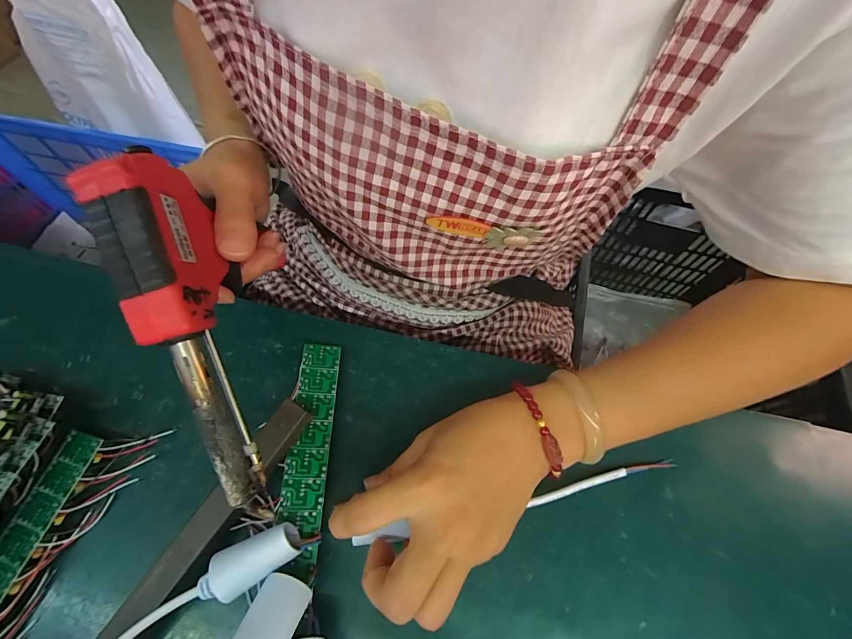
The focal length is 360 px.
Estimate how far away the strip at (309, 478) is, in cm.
25.0
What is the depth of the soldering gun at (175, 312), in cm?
18.4
